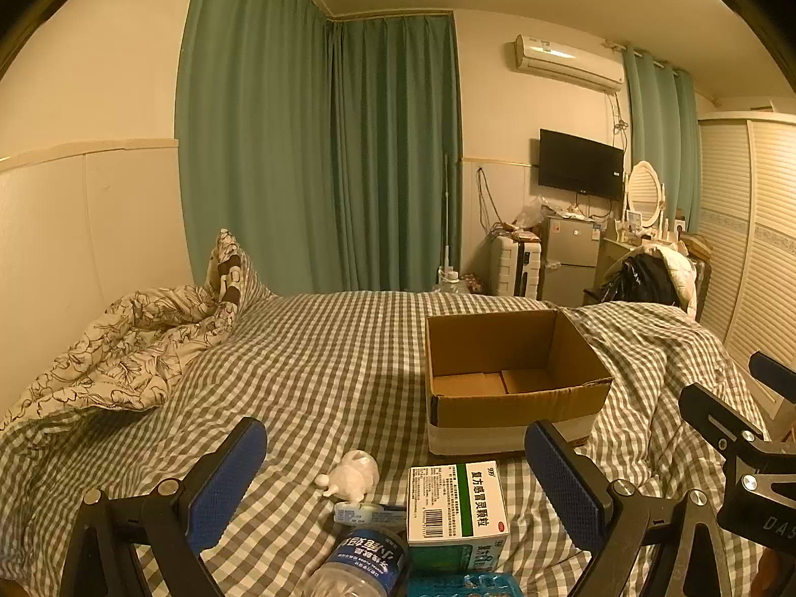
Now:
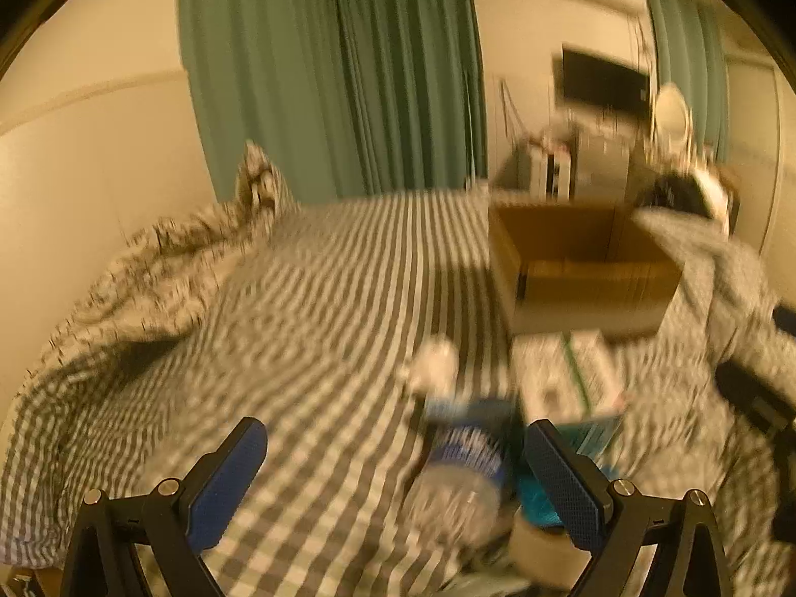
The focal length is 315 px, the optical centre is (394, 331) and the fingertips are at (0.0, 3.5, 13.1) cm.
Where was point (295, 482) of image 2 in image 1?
[216, 558]
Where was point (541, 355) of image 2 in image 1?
[433, 480]
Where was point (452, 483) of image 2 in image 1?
[345, 580]
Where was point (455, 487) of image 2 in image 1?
[348, 583]
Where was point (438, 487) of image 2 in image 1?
[335, 580]
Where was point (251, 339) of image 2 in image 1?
[201, 430]
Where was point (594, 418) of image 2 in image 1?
[476, 537]
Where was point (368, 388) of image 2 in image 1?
[291, 490]
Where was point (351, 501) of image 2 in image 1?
[259, 580]
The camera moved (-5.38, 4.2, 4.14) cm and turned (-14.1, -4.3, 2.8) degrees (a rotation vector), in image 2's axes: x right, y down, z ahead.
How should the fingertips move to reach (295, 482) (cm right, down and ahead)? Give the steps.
Match in image 1: (216, 558)
Lens distortion: too large to triangulate
Depth by eye ≈ 16.5 cm
Right of the camera ≈ -5.9 cm
Down from the camera ≈ 8.9 cm
From the fingertips = (right, down, depth) − fingertips = (-5.9, 8.9, 16.5) − (0.0, 3.5, 13.1) = (-5.9, 5.4, 3.4) cm
Between the fingers? no
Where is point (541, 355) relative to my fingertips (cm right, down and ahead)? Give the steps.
Match in image 1: (433, 480)
Lens distortion: too large to triangulate
Depth by eye ≈ 22.0 cm
Right of the camera ≈ 11.1 cm
Down from the camera ≈ 1.8 cm
From the fingertips = (right, down, depth) − fingertips = (11.1, 1.8, 22.0) − (0.0, 3.5, 13.1) = (11.1, -1.7, 8.9) cm
Between the fingers? no
